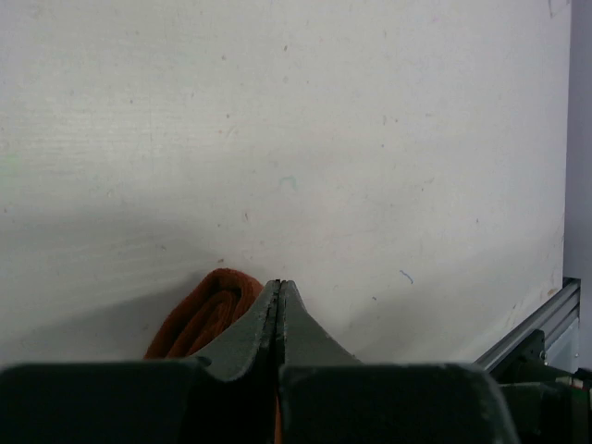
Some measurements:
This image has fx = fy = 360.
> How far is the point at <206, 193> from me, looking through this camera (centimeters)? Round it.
19
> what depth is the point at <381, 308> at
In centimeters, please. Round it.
29
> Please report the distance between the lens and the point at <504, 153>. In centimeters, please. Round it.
42
